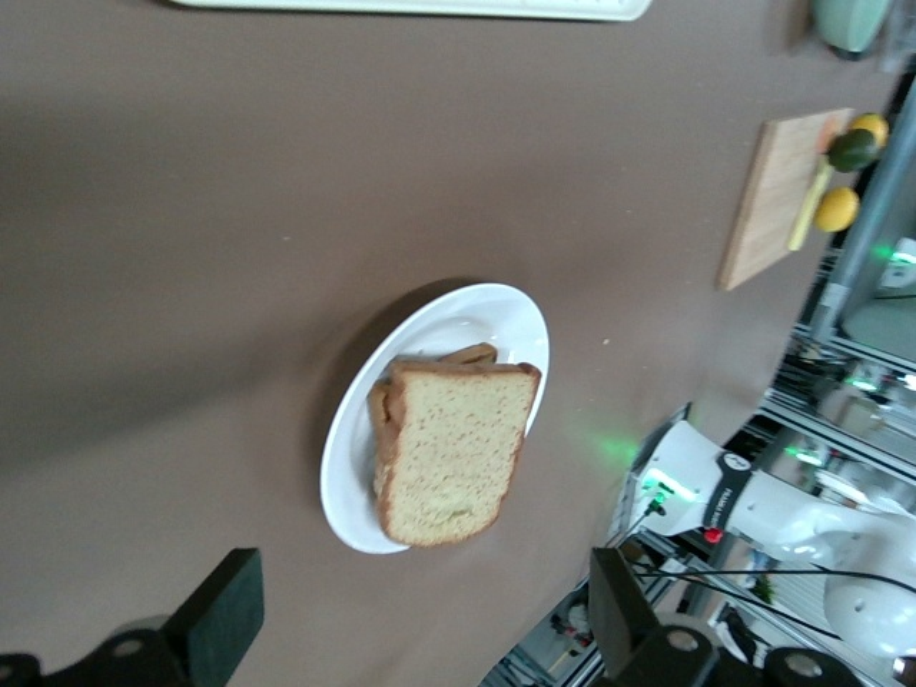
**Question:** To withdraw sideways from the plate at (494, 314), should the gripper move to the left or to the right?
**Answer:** left

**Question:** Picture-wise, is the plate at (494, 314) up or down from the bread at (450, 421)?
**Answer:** up

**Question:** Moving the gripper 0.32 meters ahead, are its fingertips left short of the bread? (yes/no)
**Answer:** no

